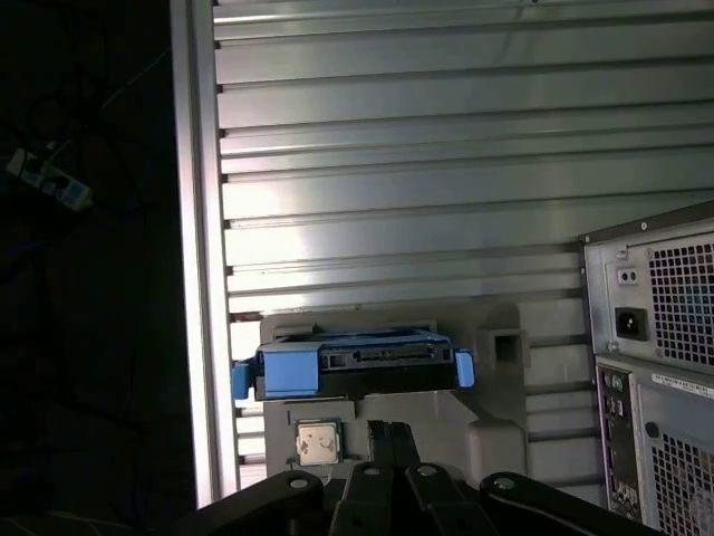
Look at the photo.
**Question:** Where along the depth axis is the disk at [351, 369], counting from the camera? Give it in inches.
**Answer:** 8.6 in

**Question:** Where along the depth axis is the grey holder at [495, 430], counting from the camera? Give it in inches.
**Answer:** 9.0 in

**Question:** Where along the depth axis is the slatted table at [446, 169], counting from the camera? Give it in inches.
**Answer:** 15.0 in

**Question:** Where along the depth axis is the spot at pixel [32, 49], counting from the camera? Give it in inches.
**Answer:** 47.5 in

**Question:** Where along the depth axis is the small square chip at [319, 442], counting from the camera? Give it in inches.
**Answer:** 13.7 in

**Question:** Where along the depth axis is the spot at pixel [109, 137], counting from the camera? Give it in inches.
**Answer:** 47.3 in

